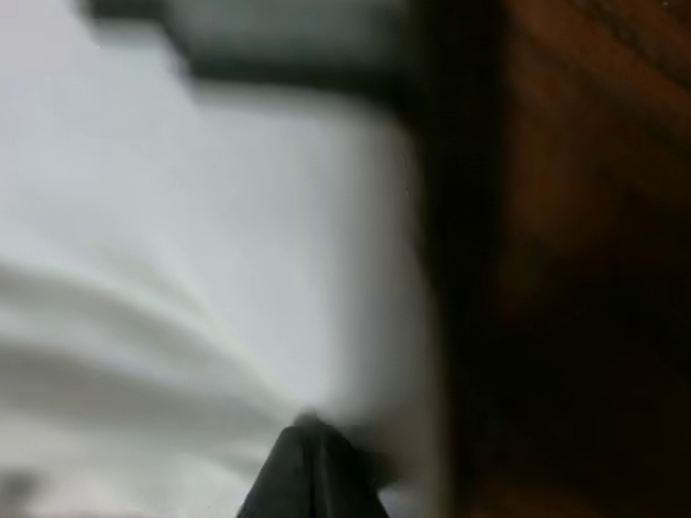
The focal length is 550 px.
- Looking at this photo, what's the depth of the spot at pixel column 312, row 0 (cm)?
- That's 8.3 cm.
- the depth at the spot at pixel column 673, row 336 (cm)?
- Roughly 8.6 cm from the viewpoint.
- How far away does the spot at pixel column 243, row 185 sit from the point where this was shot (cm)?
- 9.0 cm.
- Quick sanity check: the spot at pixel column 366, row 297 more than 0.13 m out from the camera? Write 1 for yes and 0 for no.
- 0
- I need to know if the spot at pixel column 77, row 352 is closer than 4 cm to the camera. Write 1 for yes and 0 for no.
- 0
